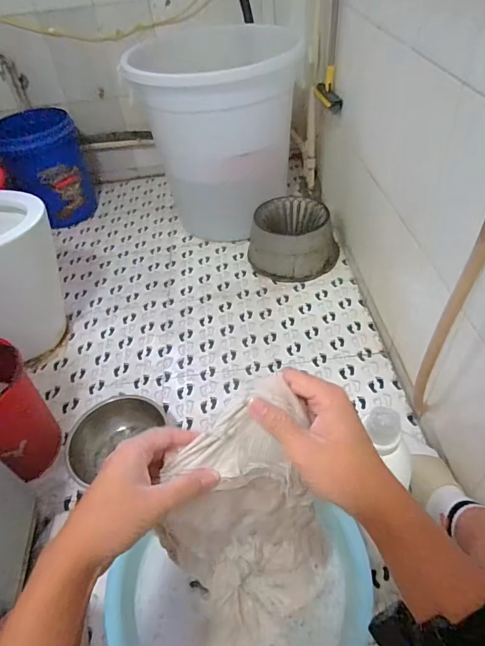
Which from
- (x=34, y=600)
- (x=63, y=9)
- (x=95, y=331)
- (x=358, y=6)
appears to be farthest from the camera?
(x=63, y=9)

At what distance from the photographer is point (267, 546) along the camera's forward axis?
60.1 centimetres

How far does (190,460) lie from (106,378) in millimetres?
820

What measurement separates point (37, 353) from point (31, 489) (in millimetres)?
540

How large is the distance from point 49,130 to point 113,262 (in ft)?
1.811

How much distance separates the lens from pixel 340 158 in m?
1.333

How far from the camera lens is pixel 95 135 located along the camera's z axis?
1.734 m

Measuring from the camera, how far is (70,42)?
1506 millimetres

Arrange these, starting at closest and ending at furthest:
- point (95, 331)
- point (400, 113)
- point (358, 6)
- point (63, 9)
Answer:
point (400, 113)
point (358, 6)
point (95, 331)
point (63, 9)

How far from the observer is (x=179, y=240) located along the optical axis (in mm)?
1559

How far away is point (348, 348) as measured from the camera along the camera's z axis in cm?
112.0

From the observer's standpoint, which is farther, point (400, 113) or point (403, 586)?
point (400, 113)

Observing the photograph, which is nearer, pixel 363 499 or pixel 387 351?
pixel 363 499

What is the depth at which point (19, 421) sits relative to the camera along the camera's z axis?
0.838 meters

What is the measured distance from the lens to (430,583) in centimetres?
28.1

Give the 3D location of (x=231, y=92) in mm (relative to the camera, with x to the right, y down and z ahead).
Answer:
(-35, -701, 1252)

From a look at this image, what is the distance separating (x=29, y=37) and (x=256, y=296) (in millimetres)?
1248

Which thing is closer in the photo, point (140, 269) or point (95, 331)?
point (95, 331)

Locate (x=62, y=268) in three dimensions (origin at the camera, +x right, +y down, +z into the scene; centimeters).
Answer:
(-65.0, -19.9, 148.8)

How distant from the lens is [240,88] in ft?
4.084

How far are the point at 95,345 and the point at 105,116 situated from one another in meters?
1.034

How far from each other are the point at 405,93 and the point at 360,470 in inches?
31.87

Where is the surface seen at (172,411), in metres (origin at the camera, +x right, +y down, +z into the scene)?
(-0.178, 0.225, 1.047)
